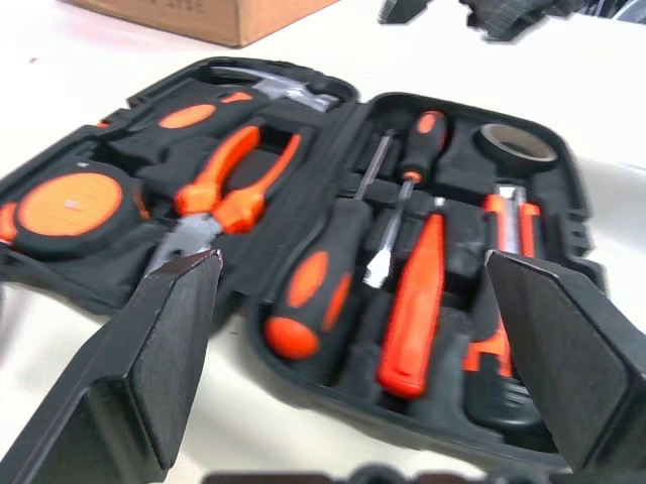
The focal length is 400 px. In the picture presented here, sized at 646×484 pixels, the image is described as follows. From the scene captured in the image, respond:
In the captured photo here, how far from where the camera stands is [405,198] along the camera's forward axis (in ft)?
0.725

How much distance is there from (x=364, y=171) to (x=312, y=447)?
15.5 cm

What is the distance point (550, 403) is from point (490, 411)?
0.251ft

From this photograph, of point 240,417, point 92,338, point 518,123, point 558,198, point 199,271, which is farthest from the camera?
point 518,123

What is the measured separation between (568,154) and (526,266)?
0.710 ft

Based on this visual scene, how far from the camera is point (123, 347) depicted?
0.062 m

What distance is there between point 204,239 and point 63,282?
0.192 feet

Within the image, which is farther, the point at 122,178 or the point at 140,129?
the point at 140,129

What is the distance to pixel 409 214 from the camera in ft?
0.690

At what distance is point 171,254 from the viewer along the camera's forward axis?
17.4 centimetres

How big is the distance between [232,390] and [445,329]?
0.293ft

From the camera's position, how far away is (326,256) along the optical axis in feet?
0.579

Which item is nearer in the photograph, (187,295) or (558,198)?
(187,295)

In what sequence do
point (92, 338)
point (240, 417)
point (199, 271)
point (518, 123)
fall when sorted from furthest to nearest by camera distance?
point (518, 123), point (240, 417), point (199, 271), point (92, 338)

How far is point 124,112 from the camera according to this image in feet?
0.806

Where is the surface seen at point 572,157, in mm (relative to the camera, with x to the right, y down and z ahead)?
(160, -56, 252)

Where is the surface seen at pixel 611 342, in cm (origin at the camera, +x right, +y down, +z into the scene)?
(4.5, 1.5, 6.1)

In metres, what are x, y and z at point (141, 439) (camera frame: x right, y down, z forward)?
(-0.029, 0.032, 0.064)

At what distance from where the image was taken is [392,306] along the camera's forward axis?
0.174 metres

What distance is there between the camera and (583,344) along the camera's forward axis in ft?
0.217

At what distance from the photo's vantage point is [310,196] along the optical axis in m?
0.204

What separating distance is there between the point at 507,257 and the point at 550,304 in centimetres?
1.9
